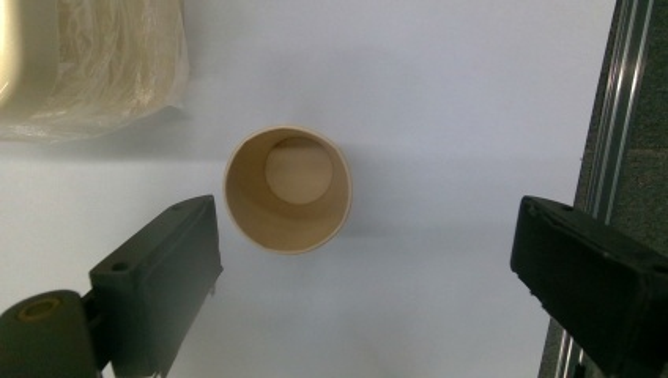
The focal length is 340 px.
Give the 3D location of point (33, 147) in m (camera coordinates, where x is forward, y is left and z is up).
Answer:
(0.262, 0.231, 0.032)

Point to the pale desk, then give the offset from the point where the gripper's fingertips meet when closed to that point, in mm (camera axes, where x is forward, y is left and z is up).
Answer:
(440,95), offset (145, -72, 77)

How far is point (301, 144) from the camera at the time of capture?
26.2 centimetres

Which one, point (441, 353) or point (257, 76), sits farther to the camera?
point (441, 353)

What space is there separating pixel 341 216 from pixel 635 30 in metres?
1.188

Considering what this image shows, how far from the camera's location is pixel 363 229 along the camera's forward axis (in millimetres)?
279

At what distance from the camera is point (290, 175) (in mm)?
267

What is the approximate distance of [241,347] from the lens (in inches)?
11.84

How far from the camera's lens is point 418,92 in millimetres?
257

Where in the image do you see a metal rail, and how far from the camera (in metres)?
(612, 118), 0.984 metres

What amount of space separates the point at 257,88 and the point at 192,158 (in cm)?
7.4

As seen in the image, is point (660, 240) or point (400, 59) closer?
point (400, 59)

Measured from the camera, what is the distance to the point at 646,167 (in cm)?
101.7

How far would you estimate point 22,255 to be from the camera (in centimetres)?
28.0

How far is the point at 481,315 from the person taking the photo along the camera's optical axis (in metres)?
0.295

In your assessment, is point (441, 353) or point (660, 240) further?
point (660, 240)

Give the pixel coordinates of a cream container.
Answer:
[24, 54]

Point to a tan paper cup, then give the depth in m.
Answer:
(289, 189), 0.269 m

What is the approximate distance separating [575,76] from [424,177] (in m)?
0.134

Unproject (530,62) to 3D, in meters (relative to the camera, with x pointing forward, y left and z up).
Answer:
(0.253, -0.146, 0.094)

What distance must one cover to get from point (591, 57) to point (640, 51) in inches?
39.18
